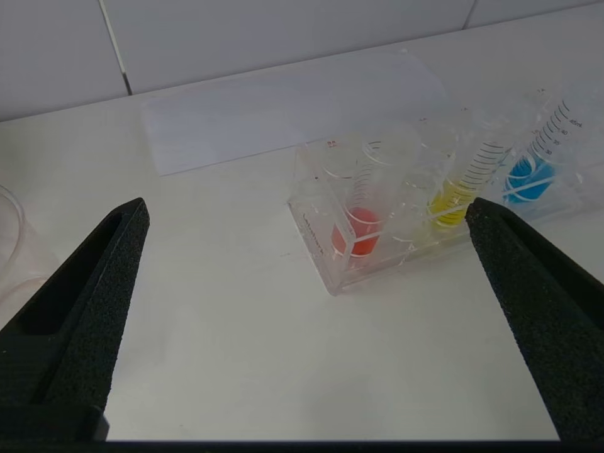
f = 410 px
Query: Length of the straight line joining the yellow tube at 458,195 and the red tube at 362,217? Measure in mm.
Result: 71
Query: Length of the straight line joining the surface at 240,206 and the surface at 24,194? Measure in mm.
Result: 179
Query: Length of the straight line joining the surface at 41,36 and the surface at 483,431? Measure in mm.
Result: 438
